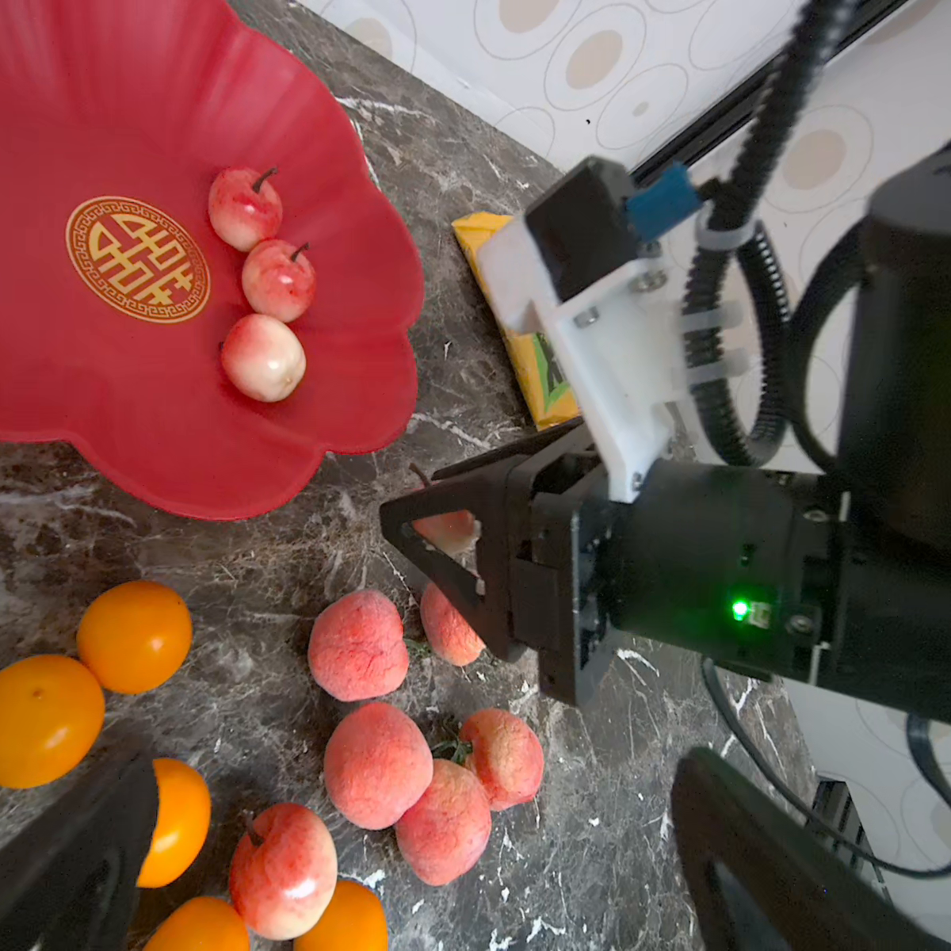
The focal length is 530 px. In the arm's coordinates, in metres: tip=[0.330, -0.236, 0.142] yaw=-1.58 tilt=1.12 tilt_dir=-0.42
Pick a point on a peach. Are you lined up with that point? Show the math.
Peach: at (380, 767)
Spot straight below the gripper: (197, 782)
Error right in the picture ≈ 0.064 m
Error up in the picture ≈ 0.006 m
Picture right, in the arm's axes = (cos(yaw), sin(yaw)) = (cos(-1.58), sin(-1.58)) = (-0.009, -1.000)
Picture up, in the arm's axes = (-sin(yaw), cos(yaw)) = (1.000, -0.009)
Move = error right × picture right + error up × picture up = 0.064 × (-0.009, -1.000) + 0.006 × (1.000, -0.009) = (0.005, -0.064) m
New position = tip + move = (0.330, -0.236) + (0.005, -0.064) = (0.335, -0.300) m
Distance to move = √(0.005² + (-0.064)²) = 0.064 m
Lined up (within 0.02 m)? 0.064 ≥ 0.02, so no
